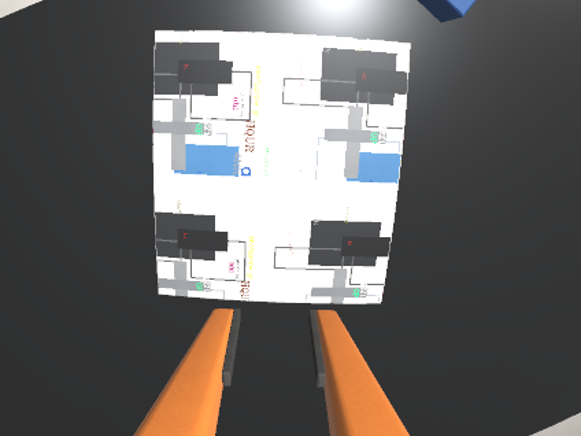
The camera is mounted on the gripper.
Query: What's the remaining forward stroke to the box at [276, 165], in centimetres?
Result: Around 16.6 centimetres forward.
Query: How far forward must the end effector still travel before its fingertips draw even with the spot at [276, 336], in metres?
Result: About 0.245 metres, forward only.
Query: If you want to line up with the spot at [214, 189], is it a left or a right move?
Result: Left, no doubt.
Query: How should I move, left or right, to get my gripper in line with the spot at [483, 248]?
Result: The spot at [483, 248]? right.
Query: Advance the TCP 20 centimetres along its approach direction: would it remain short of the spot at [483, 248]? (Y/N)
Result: Y.
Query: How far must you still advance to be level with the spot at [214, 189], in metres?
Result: That'd be 0.166 metres.
